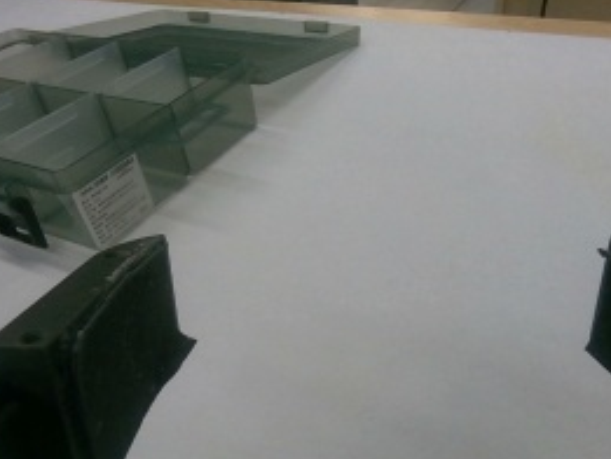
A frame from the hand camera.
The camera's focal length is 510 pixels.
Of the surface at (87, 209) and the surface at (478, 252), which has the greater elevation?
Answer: Of the surface at (87, 209) and the surface at (478, 252), the surface at (87, 209) is higher.
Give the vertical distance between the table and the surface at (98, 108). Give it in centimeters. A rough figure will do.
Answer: The surface at (98, 108) is 4 cm above the table.
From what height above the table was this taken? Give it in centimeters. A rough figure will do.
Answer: The camera is 14 cm above the table.
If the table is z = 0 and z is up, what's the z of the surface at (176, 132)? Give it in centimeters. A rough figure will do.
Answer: Measured up from the table, the surface at (176, 132) is at 3 cm.
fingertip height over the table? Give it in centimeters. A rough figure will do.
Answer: The tool tip's height over the table is 6 cm.
